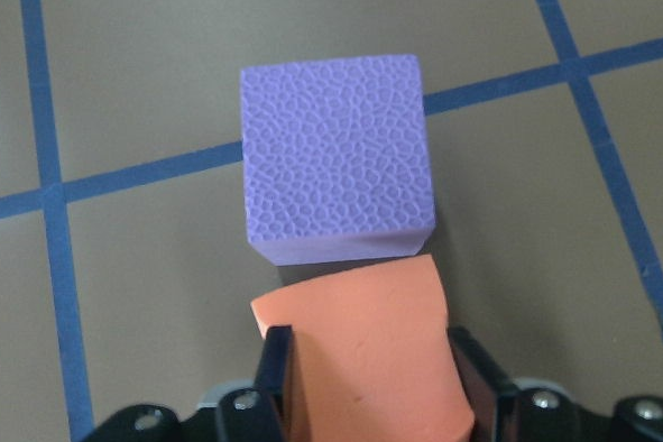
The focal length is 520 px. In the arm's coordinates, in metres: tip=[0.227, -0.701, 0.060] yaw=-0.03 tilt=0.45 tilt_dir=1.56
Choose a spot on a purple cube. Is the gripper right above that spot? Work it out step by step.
Purple cube: at (338, 173)
Spot straight below the gripper: (371, 357)
Gap right in the image ≈ -0.010 m
Gap up in the image ≈ 0.057 m
Image right, in the arm's axes = (cos(yaw), sin(yaw)) = (cos(-0.03), sin(-0.03)) = (1.000, -0.030)
Image up, in the arm's axes = (-sin(yaw), cos(yaw)) = (0.030, 1.000)
Move = gap right · image right + gap up · image up = -0.010 · (1.000, -0.030) + 0.057 · (0.030, 1.000) = (-0.008, 0.057) m
Target = tip + move = (0.227, -0.701) + (-0.008, 0.057) = (0.219, -0.644) m
Length of the move = √((-0.008)² + 0.057²) = 0.058 m
Lined up (within 0.02 m)? 0.058 ≥ 0.02, so no
